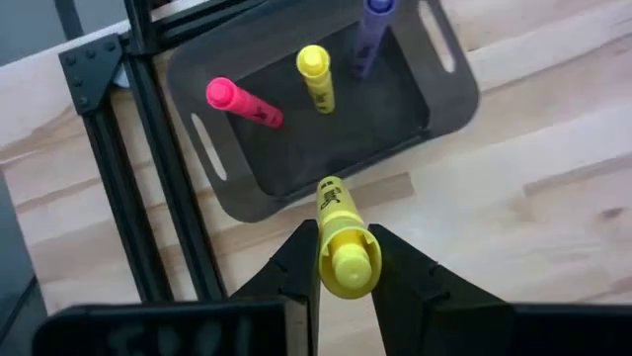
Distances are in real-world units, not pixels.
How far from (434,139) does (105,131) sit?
308 mm

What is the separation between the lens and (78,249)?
1.057 ft

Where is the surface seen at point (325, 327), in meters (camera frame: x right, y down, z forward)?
(0.006, 0.142, 0.309)

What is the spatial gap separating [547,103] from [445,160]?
104 millimetres

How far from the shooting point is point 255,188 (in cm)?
30.9

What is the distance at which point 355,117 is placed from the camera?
30.1 cm

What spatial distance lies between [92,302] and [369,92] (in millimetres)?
345

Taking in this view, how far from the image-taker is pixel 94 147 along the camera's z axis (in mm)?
299

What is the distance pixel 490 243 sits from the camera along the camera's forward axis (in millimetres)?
295

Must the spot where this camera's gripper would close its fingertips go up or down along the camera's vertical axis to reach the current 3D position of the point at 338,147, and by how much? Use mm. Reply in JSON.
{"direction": "up", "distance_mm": 50}

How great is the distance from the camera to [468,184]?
295mm

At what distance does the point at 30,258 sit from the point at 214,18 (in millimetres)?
332

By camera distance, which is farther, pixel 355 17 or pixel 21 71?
pixel 21 71

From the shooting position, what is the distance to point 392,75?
11.69 inches

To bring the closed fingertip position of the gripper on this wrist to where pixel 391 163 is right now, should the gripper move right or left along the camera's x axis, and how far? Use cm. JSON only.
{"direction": "right", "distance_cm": 5.8}

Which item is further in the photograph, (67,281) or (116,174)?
(67,281)

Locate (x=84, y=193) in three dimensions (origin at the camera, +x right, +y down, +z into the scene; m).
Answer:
(-0.237, 0.012, 0.320)

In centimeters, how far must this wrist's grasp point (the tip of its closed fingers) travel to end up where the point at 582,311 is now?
7.6

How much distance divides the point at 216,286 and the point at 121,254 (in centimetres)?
10.6

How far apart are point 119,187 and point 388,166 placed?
0.832 ft

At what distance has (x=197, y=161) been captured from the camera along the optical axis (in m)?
0.313

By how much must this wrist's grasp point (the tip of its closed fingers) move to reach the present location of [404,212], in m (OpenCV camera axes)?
(0.070, 0.010, 0.190)

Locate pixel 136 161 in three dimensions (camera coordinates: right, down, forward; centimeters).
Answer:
(-18.1, -1.9, 31.7)

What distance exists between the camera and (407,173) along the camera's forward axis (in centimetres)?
29.9
